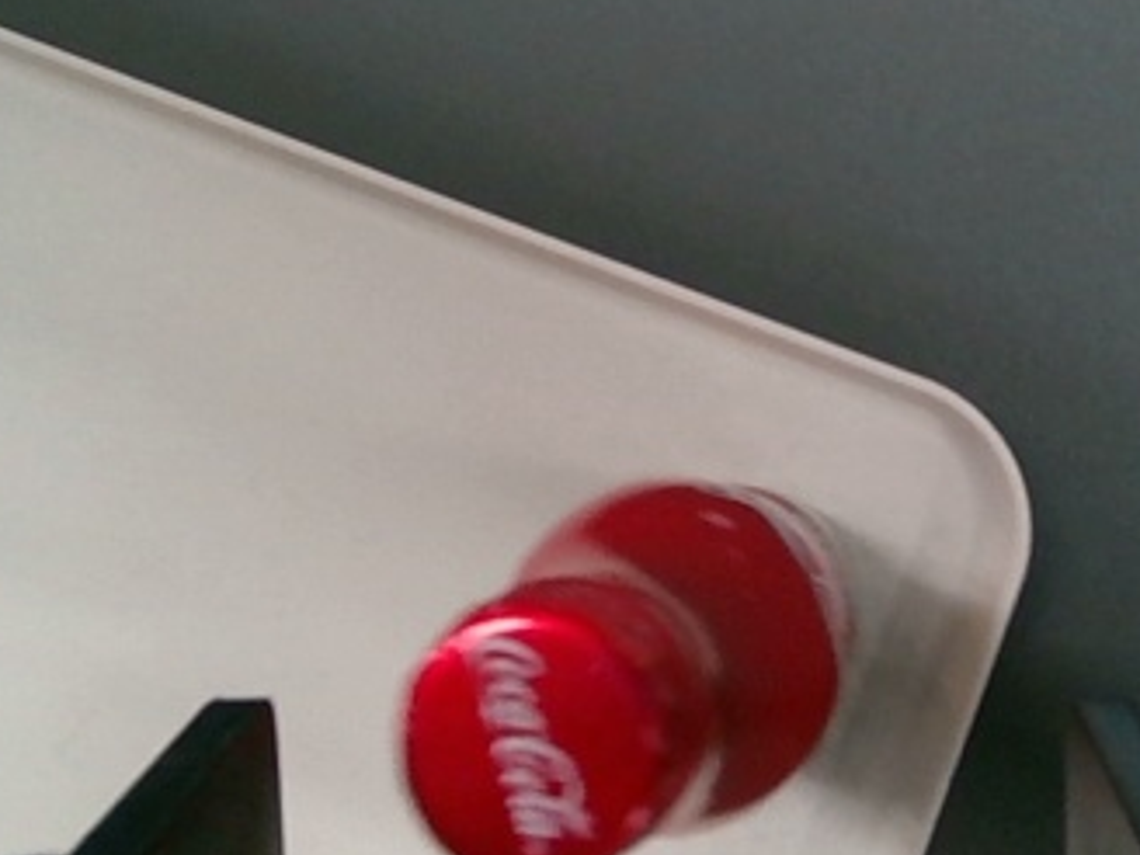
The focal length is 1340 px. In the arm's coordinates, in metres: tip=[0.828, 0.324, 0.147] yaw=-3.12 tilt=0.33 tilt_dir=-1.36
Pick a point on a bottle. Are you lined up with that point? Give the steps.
Bottle: at (623, 689)
Going straight down, the gripper lands at: (658, 726)
Gap right in the picture ≈ 0.001 m
Gap up in the picture ≈ 0.007 m
Picture right, in the arm's axes = (cos(yaw), sin(yaw)) = (cos(-3.12), sin(-3.12)) = (-1.000, -0.022)
Picture up, in the arm's axes = (-sin(yaw), cos(yaw)) = (0.022, -1.000)
Move = gap right · picture right + gap up · picture up = 0.001 · (-1.000, -0.022) + 0.007 · (0.022, -1.000) = (-0.001, -0.007) m
Goal = tip + move = (0.828, 0.324) + (-0.001, -0.007) = (0.827, 0.317) m
Length of the move = √((-0.001)² + (-0.007)²) = 0.007 m
Lined up (within 0.02 m)? 0.007 < 0.02, so yes
